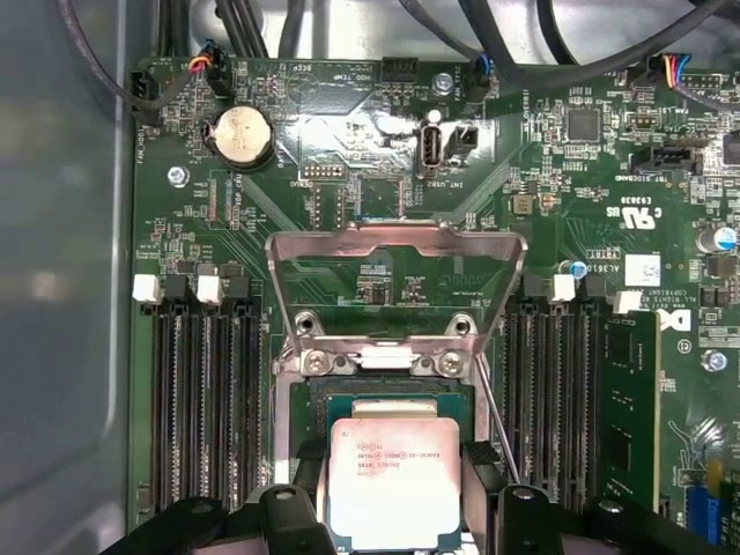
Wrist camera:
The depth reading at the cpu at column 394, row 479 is 14.6 cm.
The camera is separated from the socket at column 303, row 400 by 16.3 cm.
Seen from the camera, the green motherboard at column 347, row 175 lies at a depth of 16.7 cm.
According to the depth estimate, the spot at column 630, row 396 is 14.5 cm from the camera.
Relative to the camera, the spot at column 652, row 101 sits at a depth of 16.9 cm.
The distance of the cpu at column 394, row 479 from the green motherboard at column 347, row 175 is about 10.5 cm.
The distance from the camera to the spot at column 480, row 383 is 16.5 cm.
